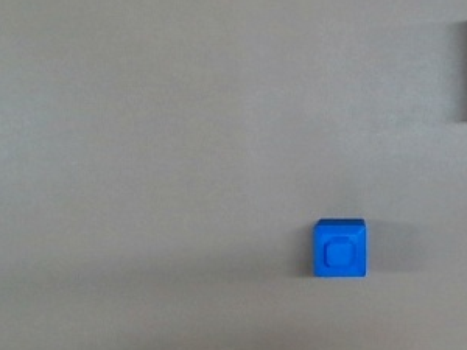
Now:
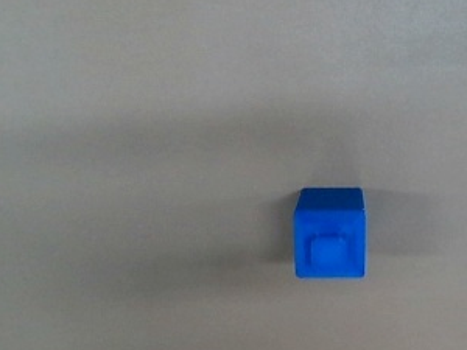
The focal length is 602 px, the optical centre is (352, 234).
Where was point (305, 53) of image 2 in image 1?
[324, 119]
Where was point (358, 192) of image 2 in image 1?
[362, 219]
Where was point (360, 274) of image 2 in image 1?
[363, 274]
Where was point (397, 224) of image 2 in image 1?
[392, 246]
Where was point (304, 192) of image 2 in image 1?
[320, 220]
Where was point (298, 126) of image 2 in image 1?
[317, 172]
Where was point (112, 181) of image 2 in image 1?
[178, 212]
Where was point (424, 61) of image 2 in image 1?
[409, 125]
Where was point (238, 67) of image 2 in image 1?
[275, 129]
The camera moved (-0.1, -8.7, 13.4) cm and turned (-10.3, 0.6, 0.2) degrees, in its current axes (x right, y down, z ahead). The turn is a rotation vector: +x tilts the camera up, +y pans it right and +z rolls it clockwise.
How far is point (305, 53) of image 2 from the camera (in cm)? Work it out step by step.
Same point in image 1: (324, 119)
Lens distortion: small
Without the rotation = (324, 119) rotated by (10.3, -0.6, -0.2) degrees = (315, 2)
Disparity in y = 2 - 53 = -51 px
Pixels from centre = 2 - 234 = -232 px
Depth = (focal length * move down - pixels from centre * move ahead) / disparity = (602 * (-8.7) - (-232) * 13.4) / (-51) = (-5237.4 - (-3108.8)) / (-51) = -2128.6 / (-51) = 41.7 cm
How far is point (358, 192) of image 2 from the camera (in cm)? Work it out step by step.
Same point in image 1: (362, 219)
Lens distortion: small
Without the rotation = (362, 219) rotated by (10.3, -0.6, -0.2) degrees = (356, 109)
Disparity in y = 109 - 192 = -83 px
Pixels from centre = 109 - 234 = -125 px
Depth = (focal length * move down - pixels from centre * move ahead) / disparity = (602 * (-8.7) - (-125) * 13.4) / (-83) = (-5237.4 - (-1675)) / (-83) = -3562.4 / (-83) = 42.9 cm
